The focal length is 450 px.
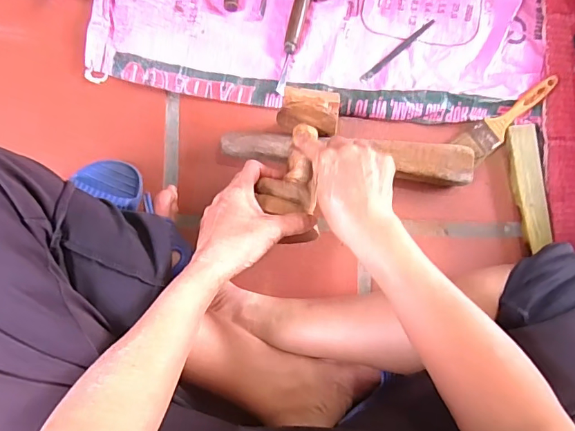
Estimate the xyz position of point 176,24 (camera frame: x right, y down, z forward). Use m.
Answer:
(-0.148, -0.253, 0.636)

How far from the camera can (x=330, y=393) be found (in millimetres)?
491

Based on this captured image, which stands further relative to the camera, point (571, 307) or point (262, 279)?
point (262, 279)

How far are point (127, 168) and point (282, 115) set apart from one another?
20.7cm

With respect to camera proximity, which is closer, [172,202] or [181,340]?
[181,340]

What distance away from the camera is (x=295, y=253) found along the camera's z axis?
59.7cm

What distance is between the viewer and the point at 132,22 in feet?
2.035

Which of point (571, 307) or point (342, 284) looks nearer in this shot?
point (571, 307)

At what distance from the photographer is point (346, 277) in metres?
0.592

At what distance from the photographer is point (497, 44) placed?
26.02 inches

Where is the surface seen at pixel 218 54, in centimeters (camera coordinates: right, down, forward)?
(-9.2, -21.3, 63.4)

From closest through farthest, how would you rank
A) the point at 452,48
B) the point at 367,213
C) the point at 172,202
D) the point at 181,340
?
the point at 181,340 → the point at 367,213 → the point at 172,202 → the point at 452,48

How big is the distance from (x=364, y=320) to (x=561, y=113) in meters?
0.441

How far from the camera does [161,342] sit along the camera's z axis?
1.250 ft

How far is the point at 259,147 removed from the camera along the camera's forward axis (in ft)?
1.932

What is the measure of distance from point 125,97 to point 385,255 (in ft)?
1.352

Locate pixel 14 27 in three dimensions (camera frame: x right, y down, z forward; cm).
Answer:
(-35.5, -24.1, 62.1)

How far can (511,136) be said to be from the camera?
63.7 cm

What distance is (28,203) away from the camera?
0.379m

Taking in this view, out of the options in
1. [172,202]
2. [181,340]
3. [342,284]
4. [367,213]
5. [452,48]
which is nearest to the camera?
[181,340]

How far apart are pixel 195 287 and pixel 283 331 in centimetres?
14.0

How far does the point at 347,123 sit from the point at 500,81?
227 millimetres

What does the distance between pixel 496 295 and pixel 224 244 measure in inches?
10.62
